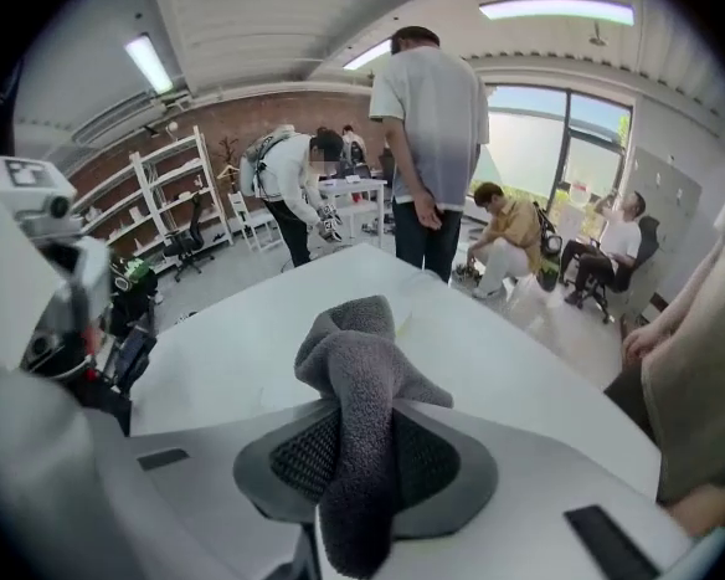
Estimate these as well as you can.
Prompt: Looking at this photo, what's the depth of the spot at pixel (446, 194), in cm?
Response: Around 67.1 centimetres.

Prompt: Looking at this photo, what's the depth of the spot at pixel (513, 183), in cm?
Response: Around 242.5 centimetres.

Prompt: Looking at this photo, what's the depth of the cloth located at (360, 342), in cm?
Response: Around 9.8 centimetres.

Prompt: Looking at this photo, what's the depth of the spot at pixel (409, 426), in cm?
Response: Around 7.0 centimetres.

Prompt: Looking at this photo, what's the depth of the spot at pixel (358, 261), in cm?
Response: Around 45.2 centimetres.

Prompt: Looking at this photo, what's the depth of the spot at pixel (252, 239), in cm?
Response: Around 283.1 centimetres.

